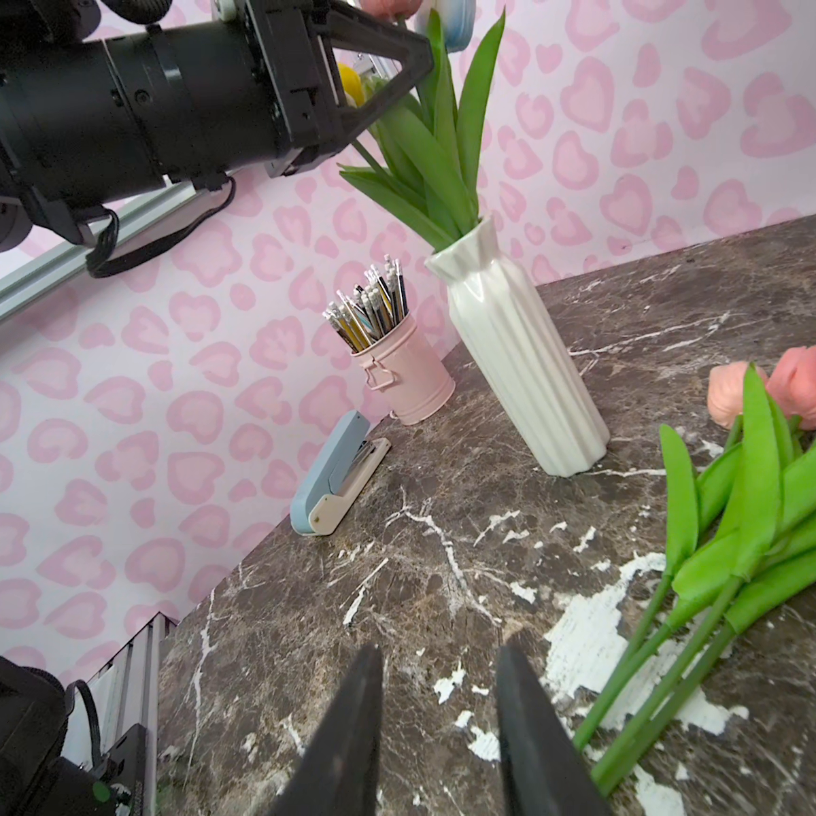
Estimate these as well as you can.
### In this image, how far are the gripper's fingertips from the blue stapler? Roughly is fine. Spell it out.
Forty-five centimetres.

